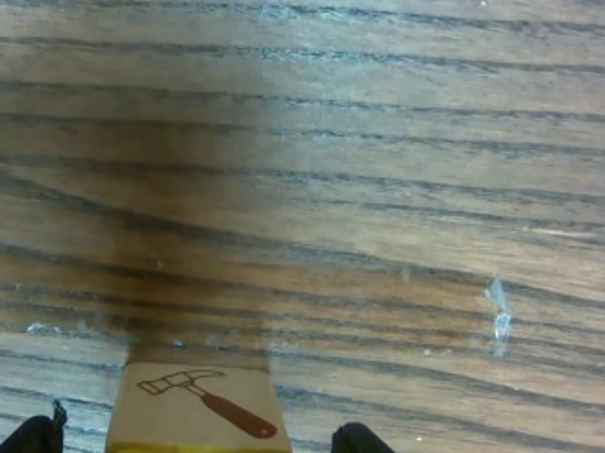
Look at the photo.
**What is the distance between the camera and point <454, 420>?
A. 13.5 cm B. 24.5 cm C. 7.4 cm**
A. 13.5 cm

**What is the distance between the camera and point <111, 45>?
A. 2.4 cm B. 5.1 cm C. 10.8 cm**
C. 10.8 cm

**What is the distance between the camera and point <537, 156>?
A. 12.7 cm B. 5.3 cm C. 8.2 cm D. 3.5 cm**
A. 12.7 cm

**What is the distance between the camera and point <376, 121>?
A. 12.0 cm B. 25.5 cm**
A. 12.0 cm

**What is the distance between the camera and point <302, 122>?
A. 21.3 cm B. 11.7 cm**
B. 11.7 cm

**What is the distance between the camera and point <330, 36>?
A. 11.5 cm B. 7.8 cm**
A. 11.5 cm

